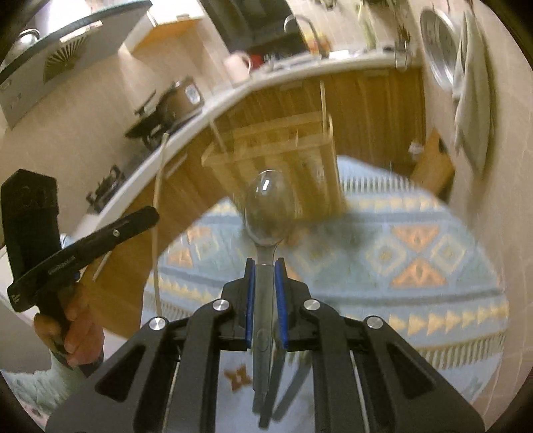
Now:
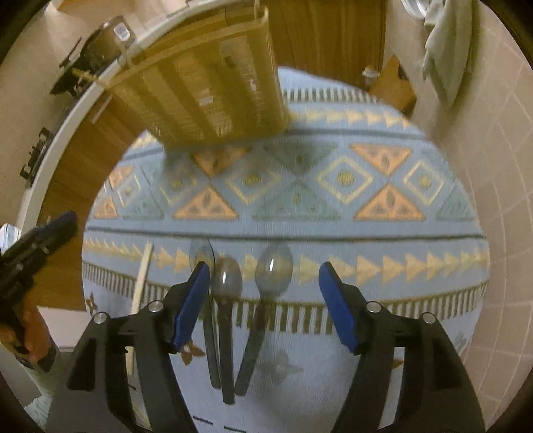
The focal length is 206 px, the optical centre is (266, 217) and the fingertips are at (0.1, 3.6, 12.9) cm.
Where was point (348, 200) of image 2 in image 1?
[386, 272]
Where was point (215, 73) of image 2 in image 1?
[295, 173]
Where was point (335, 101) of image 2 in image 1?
[382, 190]
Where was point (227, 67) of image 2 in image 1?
[304, 170]
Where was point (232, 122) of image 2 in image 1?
[303, 210]
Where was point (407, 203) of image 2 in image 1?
[432, 272]
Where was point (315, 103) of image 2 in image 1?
[366, 193]
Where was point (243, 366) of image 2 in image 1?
[285, 396]
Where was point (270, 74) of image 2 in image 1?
[334, 175]
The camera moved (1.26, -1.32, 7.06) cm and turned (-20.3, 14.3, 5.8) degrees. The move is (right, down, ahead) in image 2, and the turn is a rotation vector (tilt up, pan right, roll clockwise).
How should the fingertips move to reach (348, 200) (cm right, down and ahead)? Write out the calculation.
Match in image 1: (386, 272)
Lens distortion: too large to triangulate
Estimated depth ≈ 19.8 cm
Right of the camera ≈ 8.5 cm
Down from the camera ≈ -1.7 cm
From the fingertips = (right, down, depth) − fingertips = (8.5, -1.7, 19.8) − (0.1, 3.6, 12.9) = (8.4, -5.3, 6.9) cm
Between the fingers? no
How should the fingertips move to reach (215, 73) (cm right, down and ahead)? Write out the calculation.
Match in image 1: (295, 173)
Lens distortion: too large to triangulate
Estimated depth ≈ 15.1 cm
Right of the camera ≈ -4.7 cm
Down from the camera ≈ -13.2 cm
From the fingertips = (right, down, depth) − fingertips = (-4.7, -13.2, 15.1) − (0.1, 3.6, 12.9) = (-4.8, -16.8, 2.2) cm
Between the fingers? no
